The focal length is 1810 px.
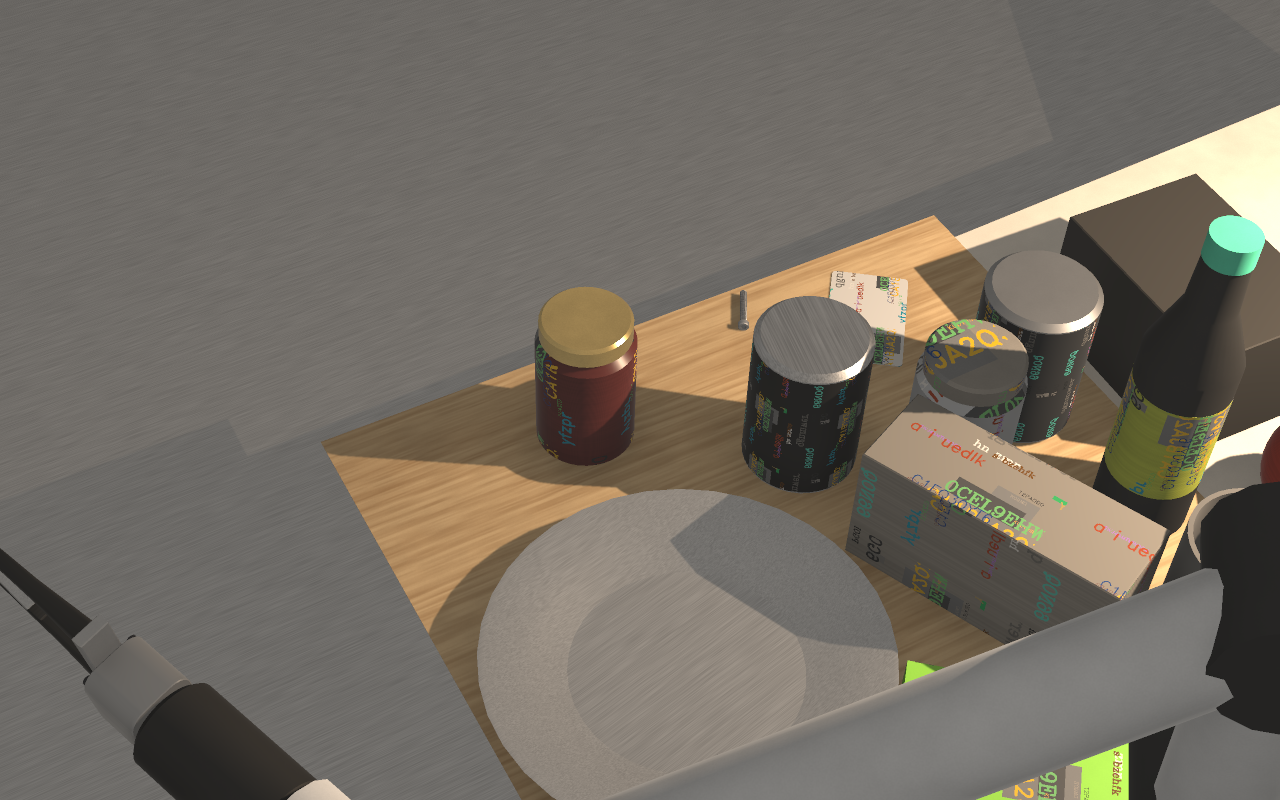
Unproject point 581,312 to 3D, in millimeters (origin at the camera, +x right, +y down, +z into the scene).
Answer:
(-36, -53, 1102)

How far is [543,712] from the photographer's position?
3.357 feet

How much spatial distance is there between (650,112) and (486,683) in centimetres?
165.9

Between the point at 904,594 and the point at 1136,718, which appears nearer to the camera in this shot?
the point at 1136,718

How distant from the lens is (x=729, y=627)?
1074mm

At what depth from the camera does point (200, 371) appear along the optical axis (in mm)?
2216

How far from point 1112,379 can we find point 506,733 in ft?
1.600

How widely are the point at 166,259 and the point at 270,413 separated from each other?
0.314 metres

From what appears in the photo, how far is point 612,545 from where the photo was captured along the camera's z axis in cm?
110.2

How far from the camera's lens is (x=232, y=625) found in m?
1.966

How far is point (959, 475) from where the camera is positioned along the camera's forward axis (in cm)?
104.3

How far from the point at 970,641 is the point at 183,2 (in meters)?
2.009

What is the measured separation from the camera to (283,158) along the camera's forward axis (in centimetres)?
248.8

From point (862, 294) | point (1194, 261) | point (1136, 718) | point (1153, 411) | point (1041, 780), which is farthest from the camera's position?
point (862, 294)

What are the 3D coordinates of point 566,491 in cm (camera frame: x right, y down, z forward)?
(-4.7, 5.8, 114.6)

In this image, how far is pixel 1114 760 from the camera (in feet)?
3.272

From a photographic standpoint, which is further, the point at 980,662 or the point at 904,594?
the point at 904,594

